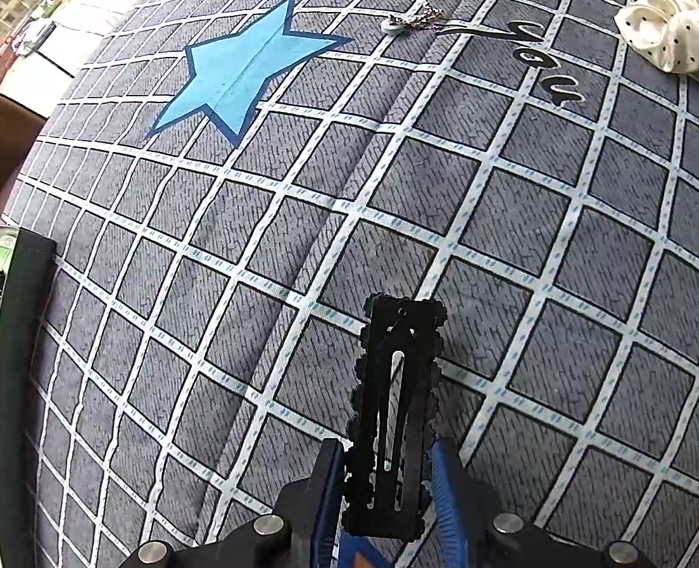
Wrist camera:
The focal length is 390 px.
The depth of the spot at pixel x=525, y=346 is 5.1 in.
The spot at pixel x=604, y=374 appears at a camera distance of 4.7 in.
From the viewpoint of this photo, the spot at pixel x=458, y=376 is 5.3 in away.
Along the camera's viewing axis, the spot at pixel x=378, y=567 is 4.8 in out.
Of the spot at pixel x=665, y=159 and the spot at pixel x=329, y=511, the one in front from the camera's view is the spot at pixel x=329, y=511.
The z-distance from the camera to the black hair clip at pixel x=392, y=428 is 4.6 in.
